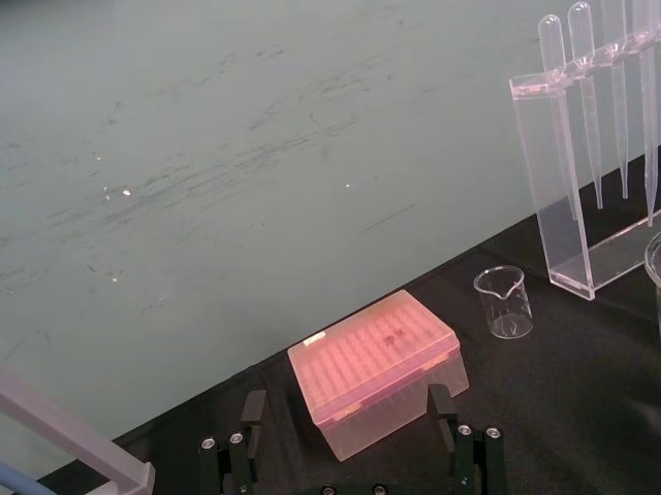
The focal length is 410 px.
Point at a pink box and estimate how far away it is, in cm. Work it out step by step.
Pixel: (377, 365)
Endpoints: (308, 409), (452, 330)
Span in the image = sqrt((452 - 308)^2 + (409 - 330)^2) = 164 px
Physical span: about 11.7 cm
Distance from the camera = focal length * physical span / span in the image = 410 * 11.7 / 164 = 29.2 cm
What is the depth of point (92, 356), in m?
0.630
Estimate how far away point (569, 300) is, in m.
0.342
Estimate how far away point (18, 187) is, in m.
0.530
